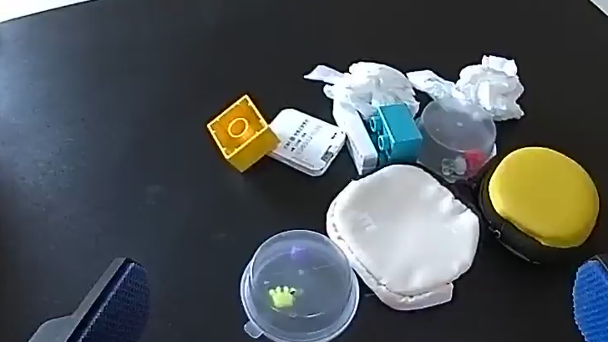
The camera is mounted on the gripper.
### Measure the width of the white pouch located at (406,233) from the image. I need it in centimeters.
7.9 cm

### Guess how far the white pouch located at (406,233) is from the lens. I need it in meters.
0.272 m

